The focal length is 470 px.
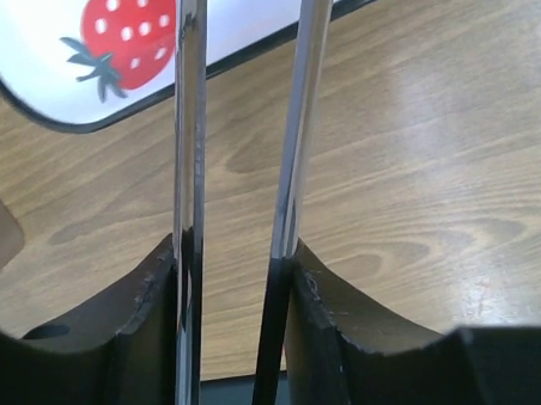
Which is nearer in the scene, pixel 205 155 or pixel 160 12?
pixel 160 12

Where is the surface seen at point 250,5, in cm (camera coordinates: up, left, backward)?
(7.8, 0.8, -18.2)

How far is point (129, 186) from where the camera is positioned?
24.9cm

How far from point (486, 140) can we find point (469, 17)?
51 mm

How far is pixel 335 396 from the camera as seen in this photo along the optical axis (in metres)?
0.07

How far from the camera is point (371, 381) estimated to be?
2.10 inches

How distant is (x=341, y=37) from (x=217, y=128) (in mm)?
70

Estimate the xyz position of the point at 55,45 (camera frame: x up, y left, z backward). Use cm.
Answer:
(7.3, 10.0, -20.9)

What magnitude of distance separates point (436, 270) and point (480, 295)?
26 mm

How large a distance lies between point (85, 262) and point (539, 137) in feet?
0.82

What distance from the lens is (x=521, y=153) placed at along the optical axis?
199 mm

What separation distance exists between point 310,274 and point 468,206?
0.441 ft

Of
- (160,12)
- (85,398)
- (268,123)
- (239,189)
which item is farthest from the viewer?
(239,189)

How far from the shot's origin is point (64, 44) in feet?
0.68

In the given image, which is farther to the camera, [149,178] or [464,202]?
[149,178]

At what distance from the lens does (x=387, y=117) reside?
0.662 feet

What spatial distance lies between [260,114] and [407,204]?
80 millimetres

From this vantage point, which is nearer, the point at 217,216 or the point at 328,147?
the point at 328,147

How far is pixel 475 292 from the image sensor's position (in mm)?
239

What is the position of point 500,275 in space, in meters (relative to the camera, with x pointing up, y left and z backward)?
(-0.035, -0.110, -0.231)

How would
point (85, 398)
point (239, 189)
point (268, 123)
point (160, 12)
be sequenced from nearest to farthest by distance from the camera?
point (85, 398)
point (160, 12)
point (268, 123)
point (239, 189)

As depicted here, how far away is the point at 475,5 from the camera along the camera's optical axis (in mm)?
173

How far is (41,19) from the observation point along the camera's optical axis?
20.3 cm
